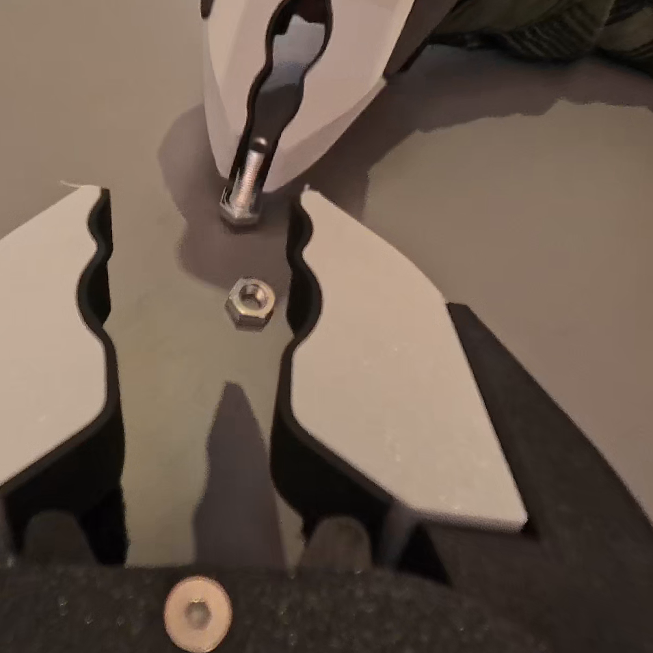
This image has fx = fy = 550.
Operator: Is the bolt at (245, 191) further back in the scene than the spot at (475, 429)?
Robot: Yes
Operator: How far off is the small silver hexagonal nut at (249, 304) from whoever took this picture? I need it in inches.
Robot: 8 inches, roughly.
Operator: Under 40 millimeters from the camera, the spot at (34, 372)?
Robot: No
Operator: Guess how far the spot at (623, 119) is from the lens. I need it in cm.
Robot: Approximately 35 centimeters.
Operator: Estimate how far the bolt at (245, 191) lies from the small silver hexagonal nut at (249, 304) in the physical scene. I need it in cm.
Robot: Looks like 4 centimeters.
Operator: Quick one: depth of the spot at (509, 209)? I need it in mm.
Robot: Close to 282 millimeters.
